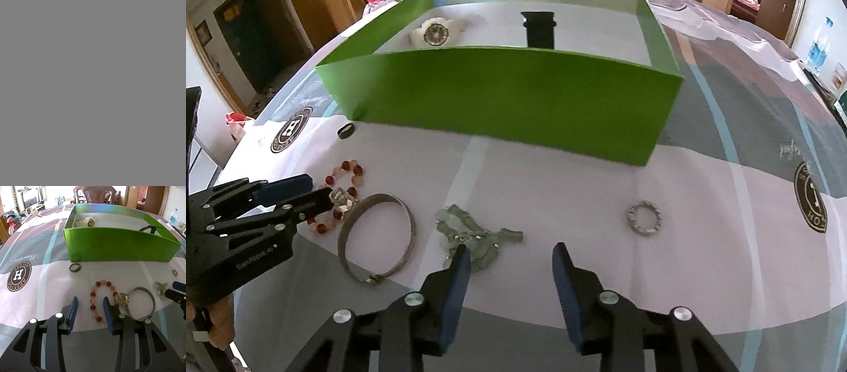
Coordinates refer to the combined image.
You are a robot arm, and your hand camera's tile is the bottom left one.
What's the 3D distance the surface at [85, 208] to the green box at [118, 247]?
Answer: 20.9 cm
What's the 3D distance the surface at [57, 260] to the surface at [136, 228]?
Answer: 29.6 cm
What's the 3D distance the surface at [164, 264] to the surface at [116, 288]?
Answer: 16.9 cm
